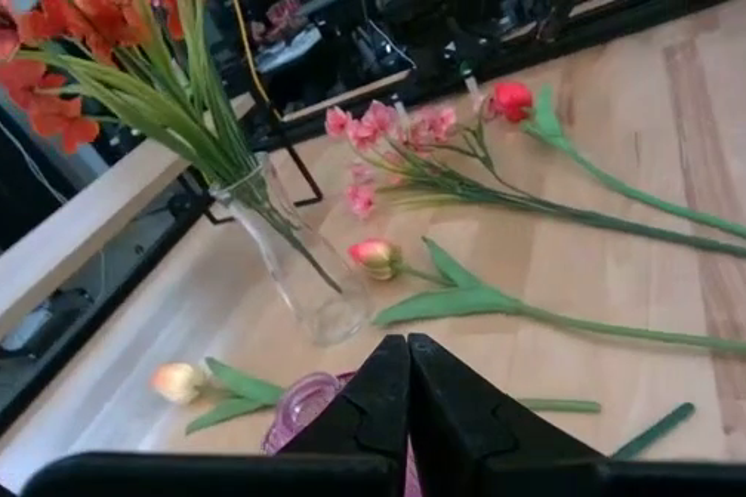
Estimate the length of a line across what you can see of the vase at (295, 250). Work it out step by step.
Physical size ≈ 4.5 cm
Endpoints: (268, 272), (318, 233)
Apparent size = √((318 - 268)² + (272 - 233)²) = 63 px
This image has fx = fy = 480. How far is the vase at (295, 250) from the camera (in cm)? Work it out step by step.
Depth = focal length × physical size / apparent size = 480 × 4.5 / 63 = 34.3 cm
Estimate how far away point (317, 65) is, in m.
2.051
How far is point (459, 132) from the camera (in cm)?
53.7
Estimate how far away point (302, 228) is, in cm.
33.4
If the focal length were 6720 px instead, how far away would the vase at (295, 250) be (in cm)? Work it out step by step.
Depth = focal length × physical size / apparent size = 6720 × 4.5 / 63 = 480.0 cm
